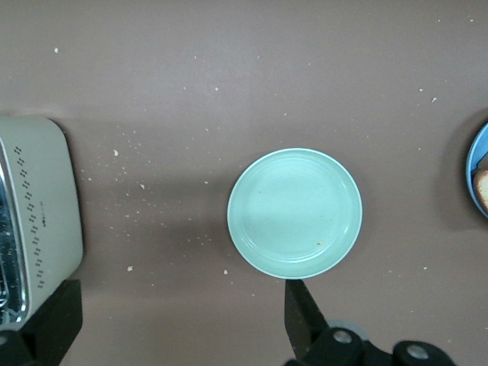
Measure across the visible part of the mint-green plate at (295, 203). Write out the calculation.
Actual span ≈ 20.1 cm
Opposite edges: (227, 213), (361, 213)
Span in pixels = 361 - 227 = 134 px
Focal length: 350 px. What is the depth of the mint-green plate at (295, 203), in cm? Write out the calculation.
Distance = focal length × actual span / span in pixels = 350 × 20.1 / 134 = 52.5 cm
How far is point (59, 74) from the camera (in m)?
0.52
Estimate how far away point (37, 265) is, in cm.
39.2
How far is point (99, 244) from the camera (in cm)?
54.3
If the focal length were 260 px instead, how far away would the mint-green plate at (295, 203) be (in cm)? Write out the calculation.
Distance = focal length × actual span / span in pixels = 260 × 20.1 / 134 = 39.0 cm
